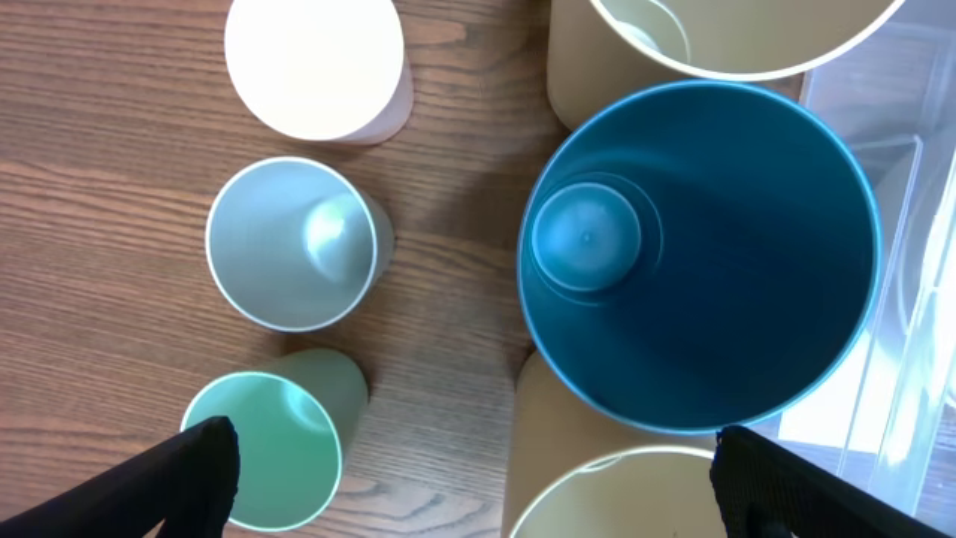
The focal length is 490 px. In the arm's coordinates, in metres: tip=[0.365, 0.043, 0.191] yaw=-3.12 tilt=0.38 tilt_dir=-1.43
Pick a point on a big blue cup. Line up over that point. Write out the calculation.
Big blue cup: at (695, 256)
Going straight down, the gripper lands at: (493, 301)
Offset right in the picture ≈ 0.092 m
Offset up in the picture ≈ 0.031 m
Picture right, in the arm's axes = (cos(yaw), sin(yaw)) = (cos(-3.12), sin(-3.12)) = (-1.000, -0.022)
Picture up, in the arm's axes = (-sin(yaw), cos(yaw)) = (0.022, -1.000)
Move = offset right × picture right + offset up × picture up = 0.092 × (-1.000, -0.022) + 0.031 × (0.022, -1.000) = (-0.091, -0.033) m
Target = tip + move = (0.365, 0.043) + (-0.091, -0.033) = (0.274, 0.010) m
Length of the move = √((-0.091)² + (-0.033)²) = 0.097 m
Lined up before the move (within 0.02 m)? 0.097 ≥ 0.02, so no
